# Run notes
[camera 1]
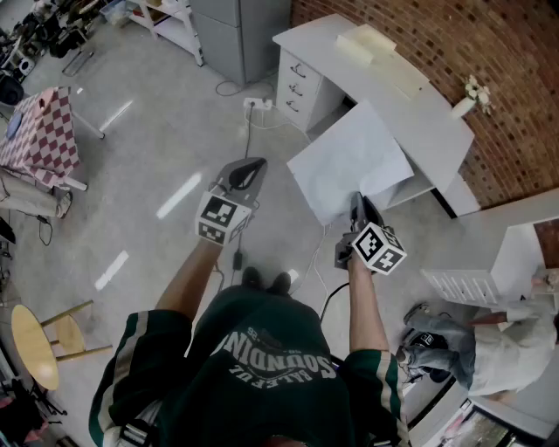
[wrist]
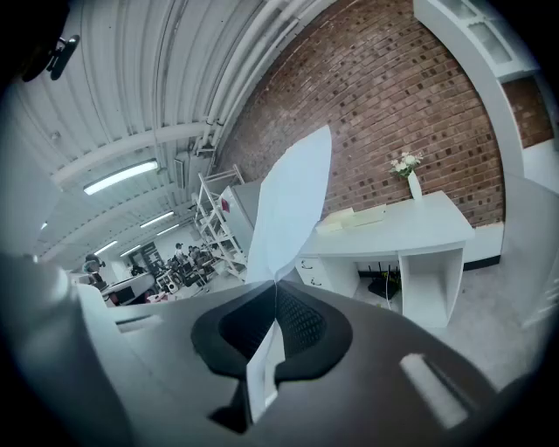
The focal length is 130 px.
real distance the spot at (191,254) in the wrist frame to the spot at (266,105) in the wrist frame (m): 5.02
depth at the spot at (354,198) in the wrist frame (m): 1.09
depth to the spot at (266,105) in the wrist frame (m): 1.25
